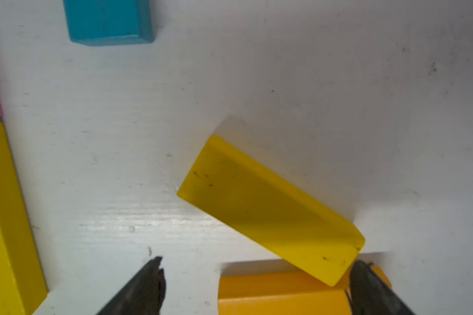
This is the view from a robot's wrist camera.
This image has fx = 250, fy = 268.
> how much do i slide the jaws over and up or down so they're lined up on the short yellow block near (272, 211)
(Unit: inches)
0.4 inches right and 0.3 inches up, then it's aligned.
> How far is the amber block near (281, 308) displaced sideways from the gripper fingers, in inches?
Just about 0.6 inches right.
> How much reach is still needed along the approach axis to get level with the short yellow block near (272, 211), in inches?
That'd be 1.0 inches.
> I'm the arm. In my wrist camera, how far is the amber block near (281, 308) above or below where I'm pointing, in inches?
Target offset 1.6 inches down.
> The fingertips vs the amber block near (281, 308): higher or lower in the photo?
The fingertips are higher in the photo.
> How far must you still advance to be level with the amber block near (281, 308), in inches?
About 0.5 inches, forward only.
